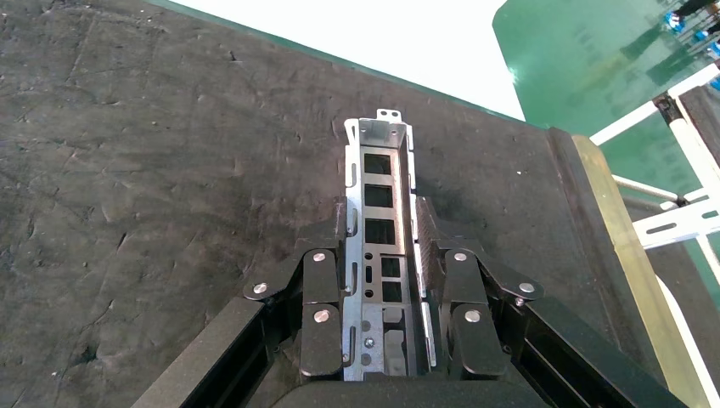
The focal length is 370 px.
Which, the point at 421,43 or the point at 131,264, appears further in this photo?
the point at 421,43

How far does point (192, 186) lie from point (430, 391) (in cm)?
12.8

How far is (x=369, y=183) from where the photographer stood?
18.0 centimetres

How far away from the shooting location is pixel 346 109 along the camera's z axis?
0.723 feet

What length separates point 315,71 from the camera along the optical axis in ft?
0.726

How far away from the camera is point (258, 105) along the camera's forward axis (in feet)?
0.625

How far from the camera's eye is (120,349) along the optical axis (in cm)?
12.1

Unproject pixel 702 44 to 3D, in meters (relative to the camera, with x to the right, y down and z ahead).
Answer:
(3.472, -1.665, 3.735)

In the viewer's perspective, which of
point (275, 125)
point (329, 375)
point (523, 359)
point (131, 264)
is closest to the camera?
point (329, 375)

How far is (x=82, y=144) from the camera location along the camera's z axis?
14.3 cm

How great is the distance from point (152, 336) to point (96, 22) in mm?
145

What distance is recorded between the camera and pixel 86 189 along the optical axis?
137mm

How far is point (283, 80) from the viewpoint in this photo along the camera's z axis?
0.675 feet

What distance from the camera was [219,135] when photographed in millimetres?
172

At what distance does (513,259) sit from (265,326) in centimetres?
17.7

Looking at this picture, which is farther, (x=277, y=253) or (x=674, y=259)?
(x=674, y=259)

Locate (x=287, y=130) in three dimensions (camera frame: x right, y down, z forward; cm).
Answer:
(-3.8, -4.1, 19.3)

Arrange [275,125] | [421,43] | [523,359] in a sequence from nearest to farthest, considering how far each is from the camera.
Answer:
[523,359], [275,125], [421,43]

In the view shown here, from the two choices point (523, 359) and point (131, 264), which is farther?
point (131, 264)

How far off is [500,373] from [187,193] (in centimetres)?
13.3

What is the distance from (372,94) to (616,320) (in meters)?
0.223

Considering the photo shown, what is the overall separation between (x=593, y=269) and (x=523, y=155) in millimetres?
96

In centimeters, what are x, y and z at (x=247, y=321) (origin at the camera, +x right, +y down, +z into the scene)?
(-2.9, 2.9, 9.3)
